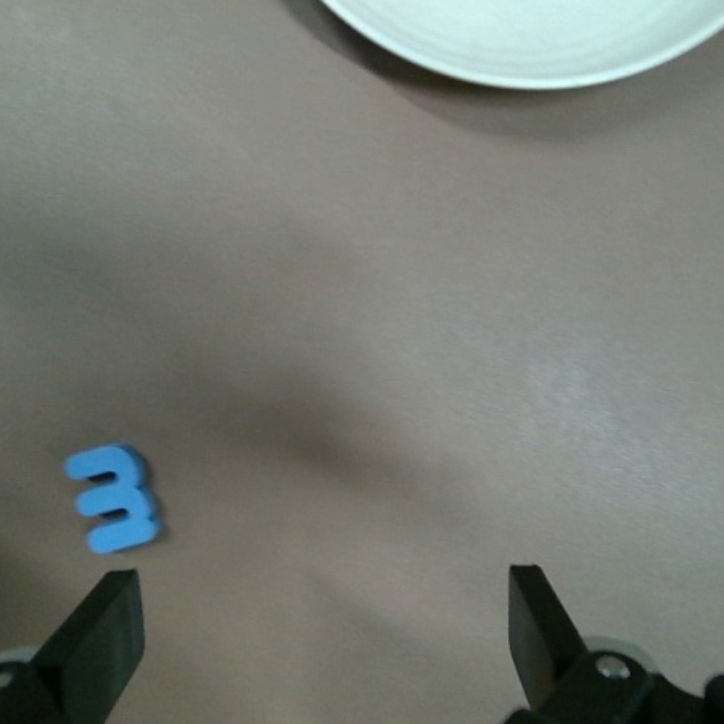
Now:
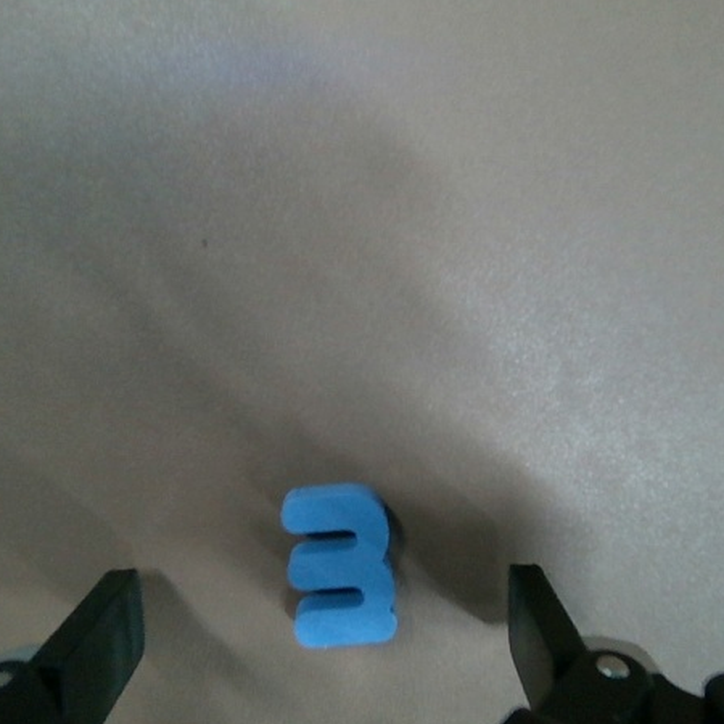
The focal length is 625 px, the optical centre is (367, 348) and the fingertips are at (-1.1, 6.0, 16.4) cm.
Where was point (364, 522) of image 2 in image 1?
[121, 466]
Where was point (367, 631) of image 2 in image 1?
[136, 536]
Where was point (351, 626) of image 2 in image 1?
[124, 534]
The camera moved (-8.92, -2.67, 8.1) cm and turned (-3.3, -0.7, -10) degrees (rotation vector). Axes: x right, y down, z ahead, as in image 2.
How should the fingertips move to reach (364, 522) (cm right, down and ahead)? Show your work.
In image 1: (121, 466)
Lens distortion: small
Without the rotation = (121, 466) rotated by (3.3, 0.7, 10) degrees = (118, 386)
Parallax in x = 118 - 364 = -246 px
Pixels from centre = 118 - 367 = -249 px
Depth = (focal length × move right - pixels from centre × move ahead) / parallax = (625 × (-8.92) - (-249) × 8.1) / (-246) = (-5575 - (-2016.9)) / (-246) = -3558.1 / (-246) = 14.5 cm
Right of the camera = (x - centre x) × depth / focal length = (364 - 367) × 14.5 / 625 = -0.1 cm
Down from the camera = (y - centre y) × depth / focal length = (522 - 348) × 14.5 / 625 = 4.0 cm
From the fingertips = (right, down, depth) - fingertips = (-0.1, 4.0, 14.5) - (-1.1, 6.0, 16.4) = (1.0, -2.0, -1.9) cm
Is that point where the fingertips would close? no
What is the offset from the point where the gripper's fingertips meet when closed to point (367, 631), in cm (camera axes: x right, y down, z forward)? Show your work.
In image 1: (136, 536)
Lens distortion: small
Without the rotation = (136, 536) rotated by (3.3, 0.7, 10) degrees = (122, 456)
Parallax in x = 122 - 367 = -245 px
Pixels from centre = 122 - 367 = -245 px
Depth = (focal length × move right - pixels from centre × move ahead) / parallax = (625 × (-8.92) - (-245) × 8.1) / (-245) = (-5575 - (-1984.5)) / (-245) = -3590.5 / (-245) = 14.7 cm
Right of the camera = (x - centre x) × depth / focal length = (367 - 367) × 14.7 / 625 = 0.0 cm
Down from the camera = (y - centre y) × depth / focal length = (631 - 348) × 14.7 / 625 = 6.7 cm
From the fingertips = (right, down, depth) - fingertips = (0.0, 6.7, 14.7) - (-1.1, 6.0, 16.4) = (1.1, 0.7, -1.7) cm
Is that point where the fingertips would close? yes
